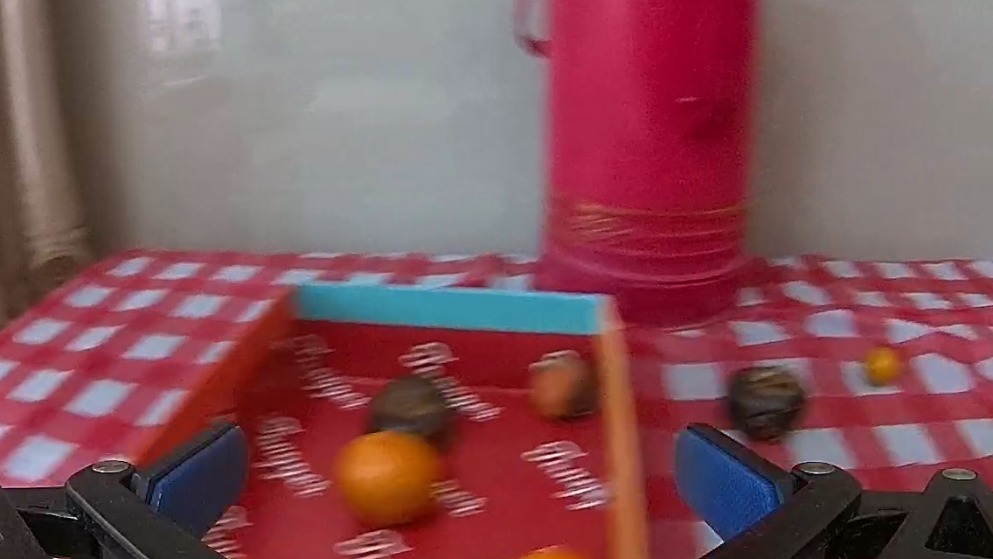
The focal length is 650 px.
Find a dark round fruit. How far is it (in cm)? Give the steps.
Location: (413, 406)
Endpoints: (372, 398), (454, 416)
Apparent size = sqrt((454 - 372)^2 + (416 - 398)^2) = 84 px
Real size ≈ 3.9 cm
Depth = focal length * real size / apparent size = 650 * 3.9 / 84 = 30.2 cm
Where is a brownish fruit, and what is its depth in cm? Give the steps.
Location: (562, 386)
Endpoints: (563, 351), (563, 419)
Apparent size = 419 - 351 = 68 px
Real size ≈ 3.4 cm
Depth = focal length * real size / apparent size = 650 * 3.4 / 68 = 32.5 cm
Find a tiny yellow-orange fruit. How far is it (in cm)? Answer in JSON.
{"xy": [881, 364], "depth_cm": 32.0}
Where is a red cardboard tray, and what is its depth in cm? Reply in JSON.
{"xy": [617, 419], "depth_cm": 22.8}
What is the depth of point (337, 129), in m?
0.552
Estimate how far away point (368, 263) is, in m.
0.525
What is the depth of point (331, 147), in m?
0.559
